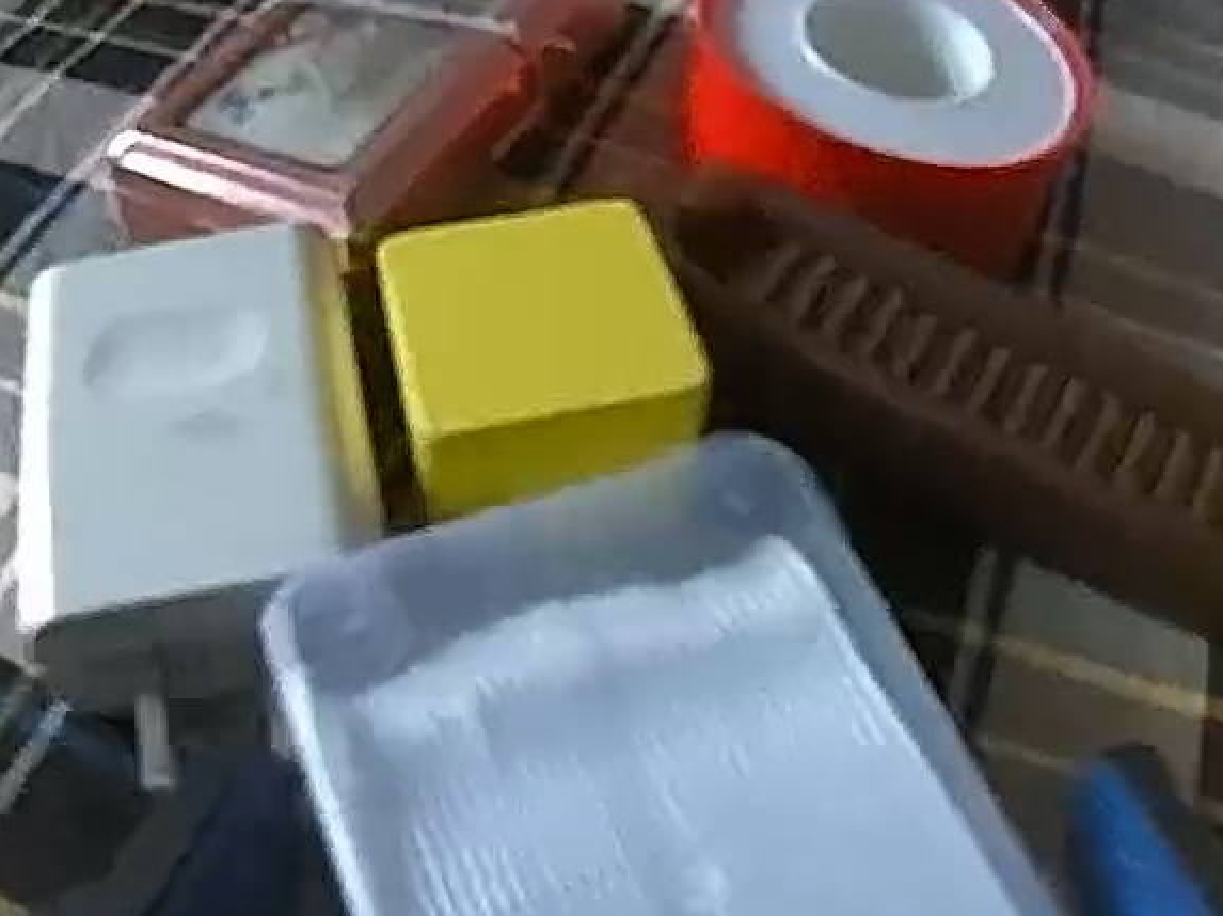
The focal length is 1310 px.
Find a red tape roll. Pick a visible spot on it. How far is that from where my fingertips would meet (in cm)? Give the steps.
Where the fingertips would meet: pixel (673, 771), depth ≈ 13.1 cm
Red tape roll: pixel (899, 82), depth ≈ 17.1 cm
Ahead = object depth - fingertip depth = 17.1 - 13.1 = 4.0 cm
Right of the fingertips ≈ 3.1 cm
Down from the fingertips ≈ -8.2 cm
Straight-line distance = √(ahead² + right² + down²) = √(4.0² + 3.1² + (-8.2)²) = 9.6 cm
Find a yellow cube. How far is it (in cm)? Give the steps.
Pixel: (543, 332)
Opposite edges: (397, 380), (688, 318)
Apparent size = √((688 - 397)² + (380 - 318)²) = 298 px
True size ≈ 3.0 cm
Depth = focal length × true size / apparent size = 1310 × 3.0 / 298 = 13.2 cm
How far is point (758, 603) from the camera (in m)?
0.12
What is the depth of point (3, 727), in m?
0.12
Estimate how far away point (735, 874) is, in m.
0.10
